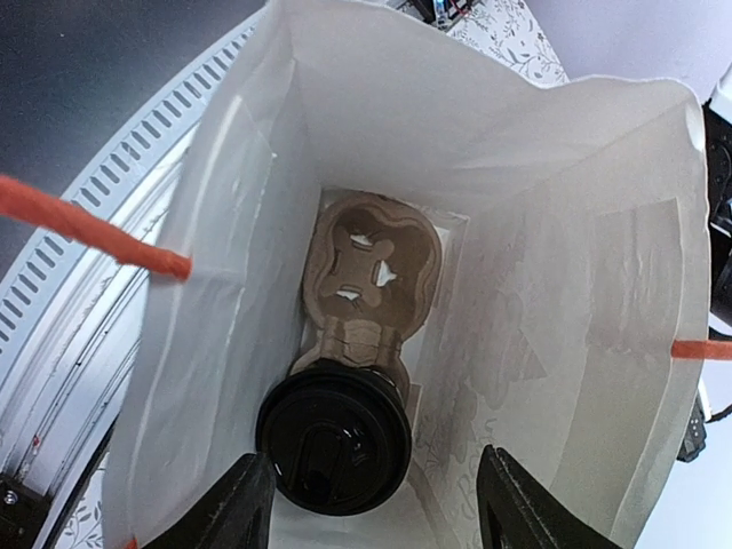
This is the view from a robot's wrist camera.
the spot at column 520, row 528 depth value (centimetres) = 6.4
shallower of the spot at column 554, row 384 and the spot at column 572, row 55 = spot at column 554, row 384
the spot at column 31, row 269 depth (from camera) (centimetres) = 20.1
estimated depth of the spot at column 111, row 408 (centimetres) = 23.9
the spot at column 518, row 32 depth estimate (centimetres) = 47.9
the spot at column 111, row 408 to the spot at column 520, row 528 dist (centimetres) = 29.0
